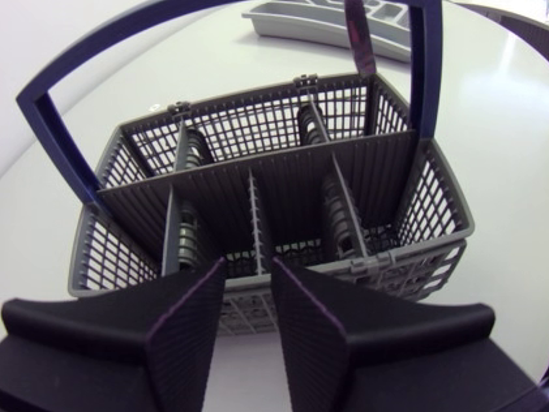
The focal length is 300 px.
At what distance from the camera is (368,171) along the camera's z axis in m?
0.194

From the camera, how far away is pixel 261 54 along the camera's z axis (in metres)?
0.492

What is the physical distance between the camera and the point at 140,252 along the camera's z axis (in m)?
0.217

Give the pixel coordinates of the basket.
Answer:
(261,200)

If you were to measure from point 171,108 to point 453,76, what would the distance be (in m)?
0.435

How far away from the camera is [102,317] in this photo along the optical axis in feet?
0.144

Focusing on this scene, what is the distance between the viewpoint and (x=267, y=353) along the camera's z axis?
0.212 meters

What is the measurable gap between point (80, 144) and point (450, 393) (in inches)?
21.66

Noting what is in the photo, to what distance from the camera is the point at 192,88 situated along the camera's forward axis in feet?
1.499

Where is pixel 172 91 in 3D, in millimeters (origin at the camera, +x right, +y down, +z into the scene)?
(-173, -197, 461)

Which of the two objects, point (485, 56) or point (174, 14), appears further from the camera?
point (485, 56)

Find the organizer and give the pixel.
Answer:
[300, 17]

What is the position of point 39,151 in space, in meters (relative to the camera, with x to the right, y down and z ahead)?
(-0.465, -0.103, 0.446)

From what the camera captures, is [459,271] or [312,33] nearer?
[459,271]

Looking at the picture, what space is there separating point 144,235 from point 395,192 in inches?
7.62

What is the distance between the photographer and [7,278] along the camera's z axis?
280 millimetres

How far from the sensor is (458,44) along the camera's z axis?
1.477 feet

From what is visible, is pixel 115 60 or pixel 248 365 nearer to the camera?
pixel 248 365

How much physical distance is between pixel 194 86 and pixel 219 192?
0.342 metres
